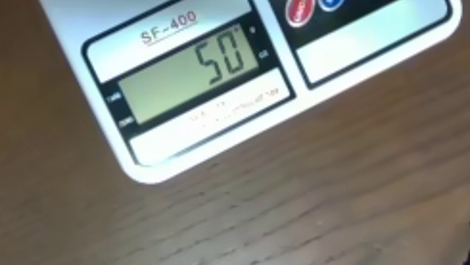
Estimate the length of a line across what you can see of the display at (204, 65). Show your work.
Actual size ≈ 5.1 cm
Edge pixels: (128, 101), (248, 45)
Size in pixels = √((248 - 128)² + (101 - 45)²) = 132 px
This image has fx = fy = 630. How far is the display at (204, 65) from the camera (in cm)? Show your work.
Depth = focal length × actual size / size in pixels = 630 × 5.1 / 132 = 24.3 cm
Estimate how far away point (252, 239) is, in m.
0.257
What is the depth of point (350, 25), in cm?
24.7
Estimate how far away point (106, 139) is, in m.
0.238
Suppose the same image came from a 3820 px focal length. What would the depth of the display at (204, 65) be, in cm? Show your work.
Depth = focal length × actual size / size in pixels = 3820 × 5.1 / 132 = 147.6 cm
